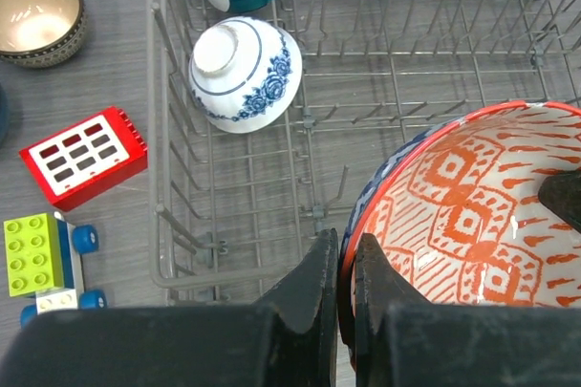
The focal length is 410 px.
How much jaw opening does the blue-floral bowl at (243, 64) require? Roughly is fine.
11 cm
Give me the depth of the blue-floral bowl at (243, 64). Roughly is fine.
36 cm
